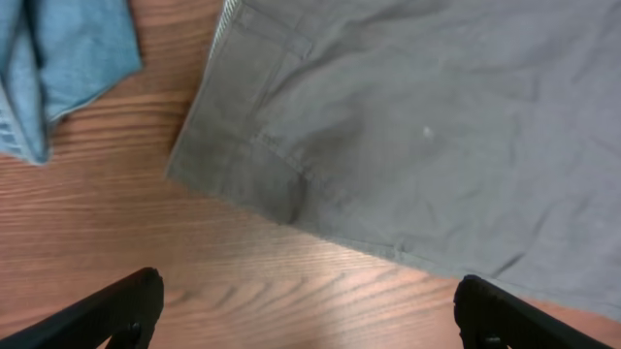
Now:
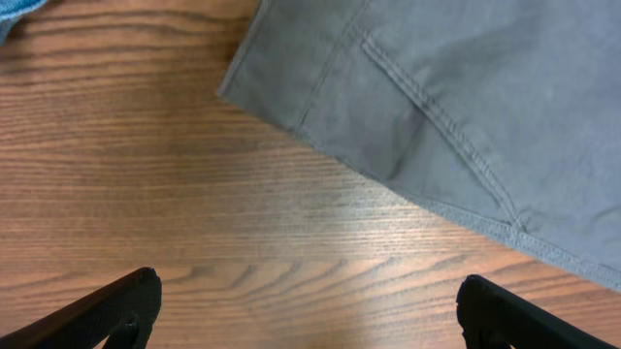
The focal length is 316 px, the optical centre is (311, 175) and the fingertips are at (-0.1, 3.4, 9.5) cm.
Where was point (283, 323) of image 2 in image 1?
[260, 337]
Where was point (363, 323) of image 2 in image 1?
[326, 332]
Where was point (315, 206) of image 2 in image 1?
[280, 235]
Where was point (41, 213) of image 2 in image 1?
[58, 253]
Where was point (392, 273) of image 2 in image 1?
[345, 286]
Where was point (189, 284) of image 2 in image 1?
[181, 307]
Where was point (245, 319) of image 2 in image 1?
[227, 336]
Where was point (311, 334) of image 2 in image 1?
[284, 346]
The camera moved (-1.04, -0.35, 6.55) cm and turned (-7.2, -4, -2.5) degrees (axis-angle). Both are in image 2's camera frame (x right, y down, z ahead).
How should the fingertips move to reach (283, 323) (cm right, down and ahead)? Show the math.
Same point in image 1: (260, 337)
Lens distortion: small
With the camera's turn undone = (260, 337) rotated by (7.2, 4, 2.5) degrees = (279, 287)
Parallax in y = 287 − 323 = -36 px
Pixels from centre = 287 − 175 = 112 px
Depth = (focal length × move down − pixels from centre × move ahead) / parallax = (316 × (-0.35) − 112 × 6.55) / (-36) = (-110.6 − 733.6) / (-36) = -844.2 / (-36) = 23.5 cm
Right of the camera = (x − centre x) × depth / focal length = (283 − 311) × 23.5 / 316 = -2.1 cm
Down from the camera = (y − centre y) × depth / focal length = (323 − 175) × 23.5 / 316 = 11.0 cm
From the fingertips = (right, down, depth) − fingertips = (-2.1, 11.0, 23.5) − (-0.1, 3.4, 9.5) = (-2.0, 7.6, 14.0) cm
Between the fingers? no
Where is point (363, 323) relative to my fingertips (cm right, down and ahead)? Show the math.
Same point in image 1: (326, 332)
Lens distortion: small
With the camera's turn undone = (326, 332) rotated by (7.2, 4, 2.5) degrees = (341, 287)
Parallax in y = 287 − 323 = -36 px
Pixels from centre = 287 − 175 = 112 px
Depth = (focal length × move down − pixels from centre × move ahead) / parallax = (316 × (-0.35) − 112 × 6.55) / (-36) = (-110.6 − 733.6) / (-36) = -844.2 / (-36) = 23.5 cm
Right of the camera = (x − centre x) × depth / focal length = (363 − 311) × 23.5 / 316 = 3.9 cm
Down from the camera = (y − centre y) × depth / focal length = (323 − 175) × 23.5 / 316 = 11.0 cm
From the fingertips = (right, down, depth) − fingertips = (3.9, 11.0, 23.5) − (-0.1, 3.4, 9.5) = (4.0, 7.6, 14.0) cm
Between the fingers? no
